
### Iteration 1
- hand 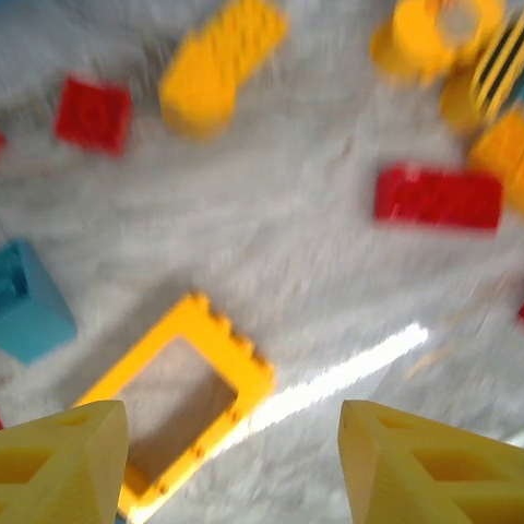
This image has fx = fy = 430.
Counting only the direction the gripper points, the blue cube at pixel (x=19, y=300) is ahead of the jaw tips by 10.6cm.

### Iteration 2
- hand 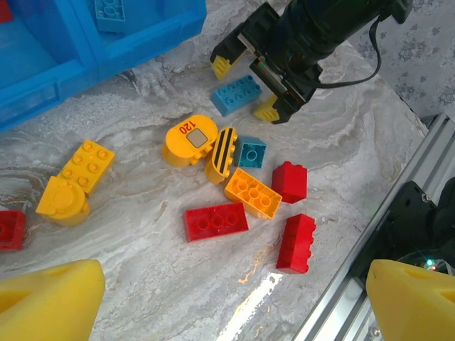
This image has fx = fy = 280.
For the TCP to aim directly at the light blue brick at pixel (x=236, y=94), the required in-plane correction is 0.2cm right and 0.6cm up.
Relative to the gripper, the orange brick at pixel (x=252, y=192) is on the right.
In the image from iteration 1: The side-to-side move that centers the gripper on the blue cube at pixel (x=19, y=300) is 10.2cm left.

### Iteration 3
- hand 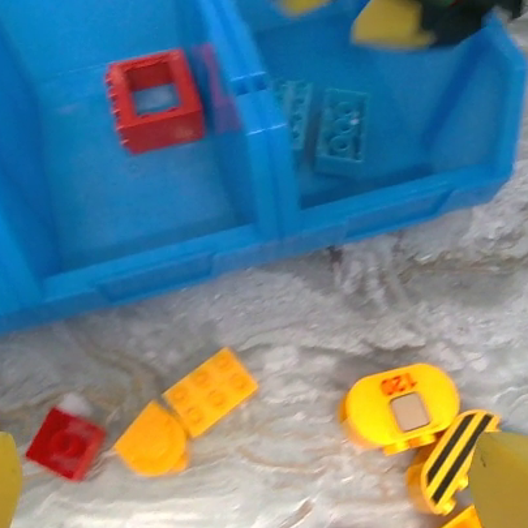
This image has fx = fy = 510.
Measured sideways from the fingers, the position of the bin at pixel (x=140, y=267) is 5.9cm left.
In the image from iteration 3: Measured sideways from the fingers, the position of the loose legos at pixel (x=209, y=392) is 2.0cm left.
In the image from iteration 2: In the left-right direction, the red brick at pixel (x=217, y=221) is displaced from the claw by 1.8cm left.
